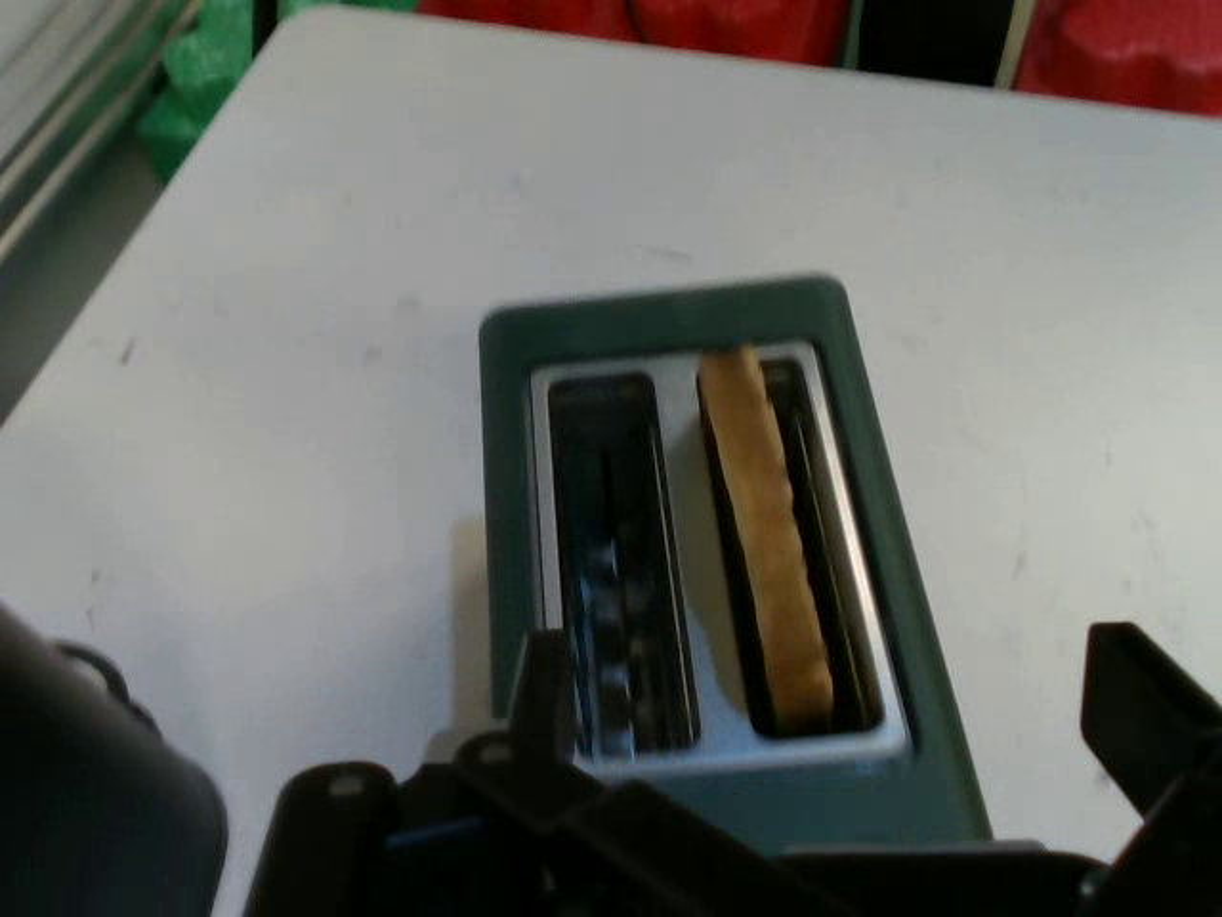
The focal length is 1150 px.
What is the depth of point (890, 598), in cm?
33.1
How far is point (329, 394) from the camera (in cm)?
59.7
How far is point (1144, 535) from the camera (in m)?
0.528
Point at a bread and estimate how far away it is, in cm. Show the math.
Pixel: (736, 402)
Edge pixels: (727, 351), (811, 724)
Apparent size = √((811 − 727)² + (724 − 351)²) = 382 px
True size ≈ 11.2 cm
Depth = focal length × true size ÷ apparent size = 1150 × 11.2 ÷ 382 = 33.7 cm
